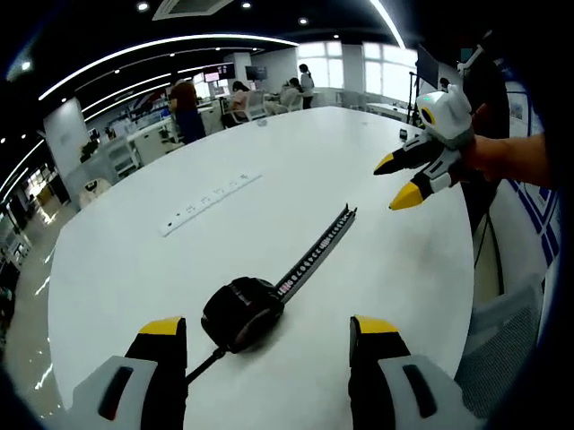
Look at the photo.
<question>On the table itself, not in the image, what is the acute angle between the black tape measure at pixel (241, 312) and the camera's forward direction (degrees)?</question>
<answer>42 deg.</answer>
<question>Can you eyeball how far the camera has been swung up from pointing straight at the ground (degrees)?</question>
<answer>50 deg.</answer>
